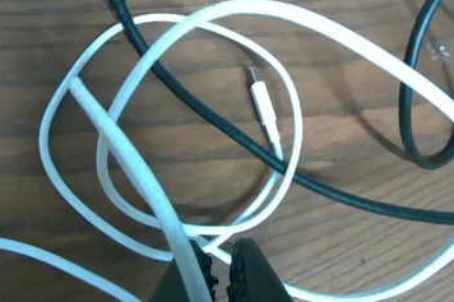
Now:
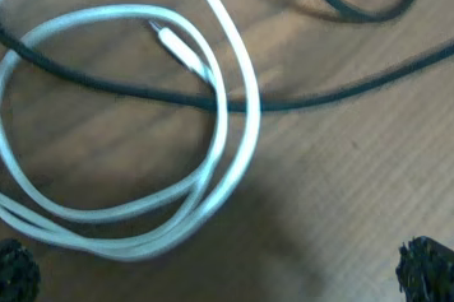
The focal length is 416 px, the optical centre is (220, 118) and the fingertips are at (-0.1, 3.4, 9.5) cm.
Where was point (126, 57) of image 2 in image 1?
[209, 87]
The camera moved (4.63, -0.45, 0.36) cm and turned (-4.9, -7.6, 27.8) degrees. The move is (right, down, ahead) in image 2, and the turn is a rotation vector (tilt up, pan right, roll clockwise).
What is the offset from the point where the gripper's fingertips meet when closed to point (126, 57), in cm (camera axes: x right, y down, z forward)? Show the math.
Same point in image 1: (209, 87)
Lens distortion: small
Without the rotation = (209, 87) rotated by (4.9, 7.6, -27.8) degrees = (240, 48)
Shift in x = 240 - 126 = 114 px
Pixels from centre = 240 - 220 = 20 px
Depth = (focal length * move right - pixels from centre * move ahead) / shift = (416 * 4.63 - 20 * 0.36) / 114 = (1926.08 - 7.2) / 114 = 1918.88 / 114 = 16.8 cm
Right of the camera = (x - centre x) * depth / focal length = (126 - 220) * 16.8 / 416 = -3.8 cm
Down from the camera = (y - centre y) * depth / focal length = (57 - 118) * 16.8 / 416 = -2.5 cm
From the fingertips = (right, down, depth) - fingertips = (-3.8, -2.5, 16.8) - (-0.1, 3.4, 9.5) = (-3.7, -5.9, 7.3) cm
Is that point where the fingertips would close? no
